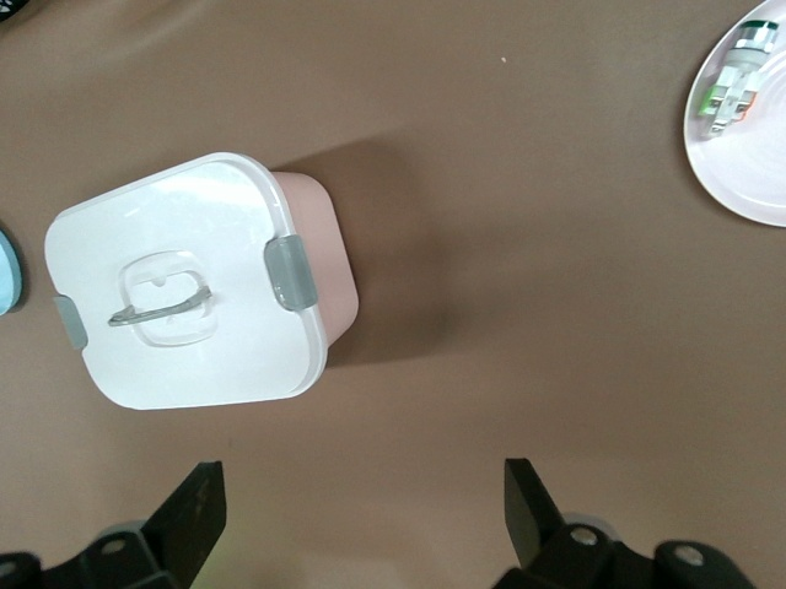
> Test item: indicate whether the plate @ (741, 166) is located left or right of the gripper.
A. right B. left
A
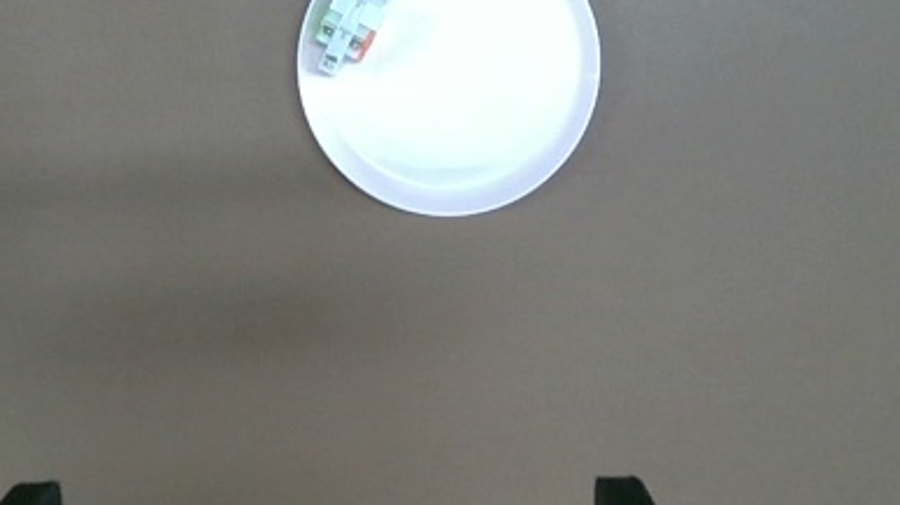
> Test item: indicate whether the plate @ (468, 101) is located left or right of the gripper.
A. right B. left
A
